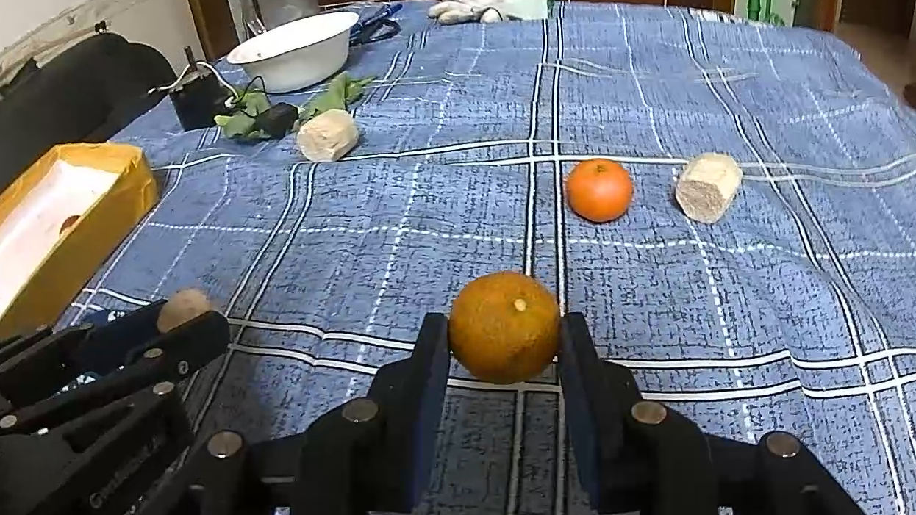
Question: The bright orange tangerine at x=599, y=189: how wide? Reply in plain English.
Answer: The bright orange tangerine at x=599, y=189 is approximately 1.4 inches in width.

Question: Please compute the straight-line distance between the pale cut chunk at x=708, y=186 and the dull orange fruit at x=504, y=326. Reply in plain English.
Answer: The 3D distance between the pale cut chunk at x=708, y=186 and the dull orange fruit at x=504, y=326 comes to 6.1 inches.

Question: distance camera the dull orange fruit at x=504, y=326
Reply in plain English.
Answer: Relative to the camera, the dull orange fruit at x=504, y=326 sits at a depth of 4.3 inches.

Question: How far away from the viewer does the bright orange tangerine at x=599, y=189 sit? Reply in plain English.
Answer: Looking through the camera, the bright orange tangerine at x=599, y=189 is about 8.8 inches away.

